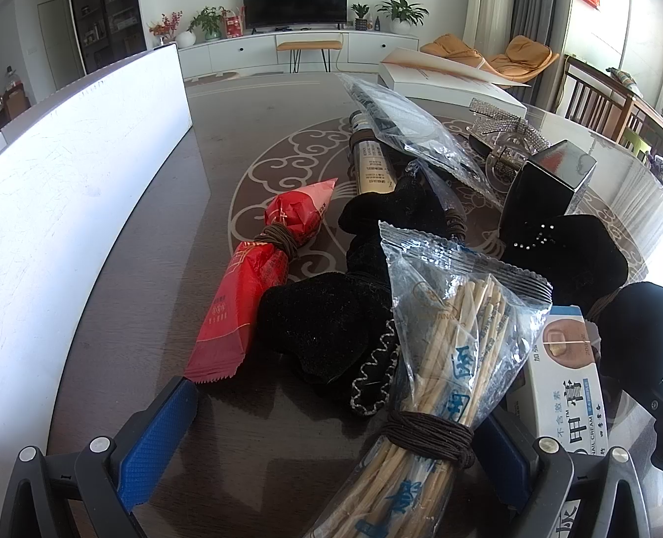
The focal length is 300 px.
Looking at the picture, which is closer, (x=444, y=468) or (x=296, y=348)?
(x=444, y=468)

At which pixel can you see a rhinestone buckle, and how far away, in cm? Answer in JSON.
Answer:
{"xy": [503, 128], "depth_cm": 18.8}

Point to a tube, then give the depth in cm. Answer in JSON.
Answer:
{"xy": [371, 168], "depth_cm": 18.5}

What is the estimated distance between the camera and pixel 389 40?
198.9 centimetres

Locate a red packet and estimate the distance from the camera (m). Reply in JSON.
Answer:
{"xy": [251, 290], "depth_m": 0.113}

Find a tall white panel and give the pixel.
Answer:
(35,227)

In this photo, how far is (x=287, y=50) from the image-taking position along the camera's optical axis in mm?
2053

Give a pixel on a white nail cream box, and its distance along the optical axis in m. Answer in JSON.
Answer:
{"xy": [573, 384], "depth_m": 0.082}

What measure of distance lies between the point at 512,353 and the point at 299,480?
0.084 metres

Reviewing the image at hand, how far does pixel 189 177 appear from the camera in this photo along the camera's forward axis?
0.209 m

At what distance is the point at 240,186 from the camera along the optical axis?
19.7 centimetres

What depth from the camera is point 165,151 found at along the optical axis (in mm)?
227

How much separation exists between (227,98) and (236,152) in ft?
0.584

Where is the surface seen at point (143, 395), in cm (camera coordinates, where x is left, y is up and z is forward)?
(8.0, -5.3, 10.4)

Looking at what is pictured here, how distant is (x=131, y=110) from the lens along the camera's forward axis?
162 mm

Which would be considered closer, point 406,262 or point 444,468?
point 444,468

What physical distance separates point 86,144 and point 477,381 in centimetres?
21.5

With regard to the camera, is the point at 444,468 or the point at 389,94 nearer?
the point at 444,468

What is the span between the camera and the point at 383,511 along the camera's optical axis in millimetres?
57

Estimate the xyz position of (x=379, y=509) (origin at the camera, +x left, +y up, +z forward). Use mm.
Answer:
(-12, -59, 57)

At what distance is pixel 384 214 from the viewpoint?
0.118 m

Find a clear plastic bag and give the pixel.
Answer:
[409,133]

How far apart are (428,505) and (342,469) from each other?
0.042m
